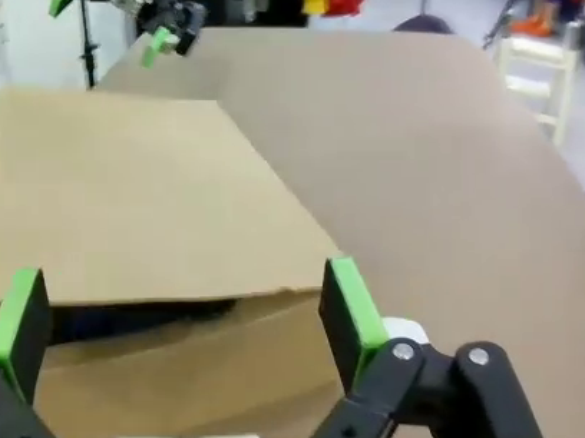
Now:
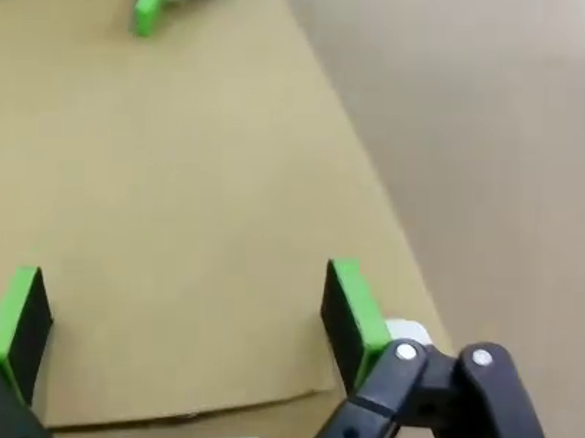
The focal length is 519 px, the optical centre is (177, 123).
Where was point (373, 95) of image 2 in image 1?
[306, 183]
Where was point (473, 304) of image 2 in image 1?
[403, 300]
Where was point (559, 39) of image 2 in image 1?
[454, 122]
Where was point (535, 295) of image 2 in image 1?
[452, 288]
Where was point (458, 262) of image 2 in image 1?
[386, 276]
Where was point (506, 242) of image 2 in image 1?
[422, 259]
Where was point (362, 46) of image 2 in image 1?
[294, 152]
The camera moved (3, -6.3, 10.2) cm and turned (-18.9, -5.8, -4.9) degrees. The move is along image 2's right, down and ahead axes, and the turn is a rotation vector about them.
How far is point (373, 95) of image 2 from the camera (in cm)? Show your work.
In image 1: (306, 183)
Lens distortion: too large to triangulate
Depth ≈ 33.6 cm
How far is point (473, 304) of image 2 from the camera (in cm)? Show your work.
In image 1: (403, 300)
Lens distortion: too large to triangulate
Depth ≈ 22.2 cm
